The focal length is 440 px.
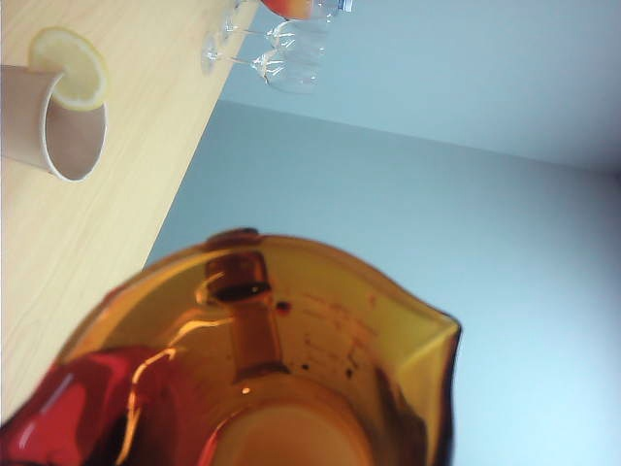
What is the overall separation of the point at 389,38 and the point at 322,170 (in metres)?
0.702

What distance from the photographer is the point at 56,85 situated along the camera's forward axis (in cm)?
26.9

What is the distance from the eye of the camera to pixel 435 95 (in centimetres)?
227.9

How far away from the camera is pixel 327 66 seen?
2266 mm

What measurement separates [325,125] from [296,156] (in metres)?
0.314

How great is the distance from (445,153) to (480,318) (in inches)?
39.18

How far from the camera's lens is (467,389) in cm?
168.7

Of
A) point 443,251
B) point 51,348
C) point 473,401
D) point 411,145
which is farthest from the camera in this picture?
point 411,145

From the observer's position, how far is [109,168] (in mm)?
531

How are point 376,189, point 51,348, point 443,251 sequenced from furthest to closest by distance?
1. point 376,189
2. point 443,251
3. point 51,348

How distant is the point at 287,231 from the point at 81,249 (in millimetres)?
1542

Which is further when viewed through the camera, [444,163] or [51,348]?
[444,163]

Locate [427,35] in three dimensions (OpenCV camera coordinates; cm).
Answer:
(51.2, -90.2, 203.9)

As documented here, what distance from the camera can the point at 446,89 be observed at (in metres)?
2.240

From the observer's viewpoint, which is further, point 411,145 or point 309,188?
point 411,145

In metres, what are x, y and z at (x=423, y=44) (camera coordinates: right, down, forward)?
(0.503, -0.877, 2.076)

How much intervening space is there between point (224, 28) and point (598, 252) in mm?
2027

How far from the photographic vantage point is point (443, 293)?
1926 mm

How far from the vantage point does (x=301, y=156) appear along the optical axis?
2356 millimetres

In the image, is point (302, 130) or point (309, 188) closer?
point (309, 188)

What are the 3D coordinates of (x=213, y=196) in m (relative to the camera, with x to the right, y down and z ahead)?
(-0.493, -0.169, 2.130)

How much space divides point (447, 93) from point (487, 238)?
760 mm

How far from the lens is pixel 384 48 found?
212.7 centimetres
